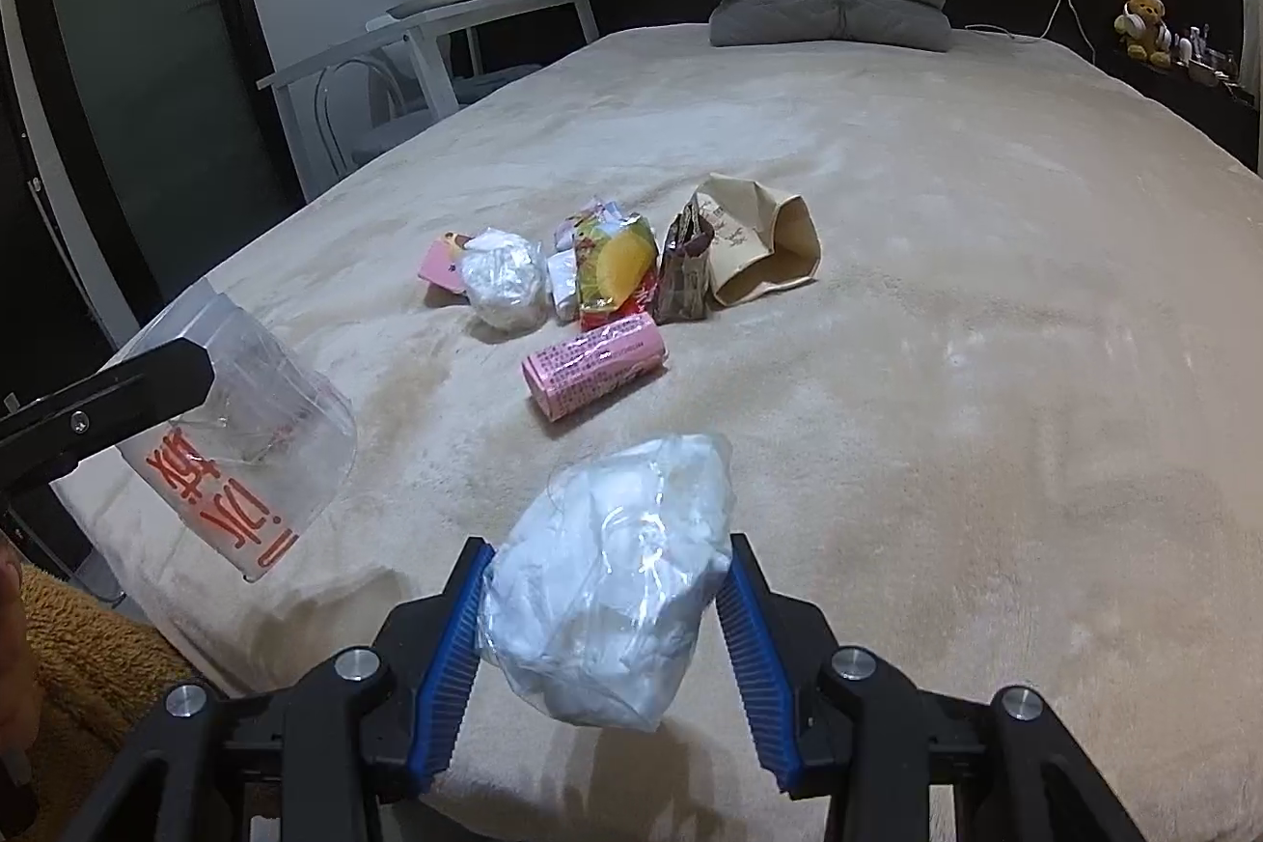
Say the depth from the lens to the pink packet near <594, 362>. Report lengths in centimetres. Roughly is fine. The pink packet near <594, 362> sits about 27 centimetres away.
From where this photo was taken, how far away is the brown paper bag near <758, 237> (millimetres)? It's 335 millimetres away.
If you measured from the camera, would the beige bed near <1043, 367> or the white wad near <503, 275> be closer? The beige bed sits closer.
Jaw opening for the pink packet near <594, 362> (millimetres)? Maybe 30 millimetres.
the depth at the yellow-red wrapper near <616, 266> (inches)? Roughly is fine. Close to 13 inches.
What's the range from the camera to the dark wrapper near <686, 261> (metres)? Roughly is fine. 0.31 metres.
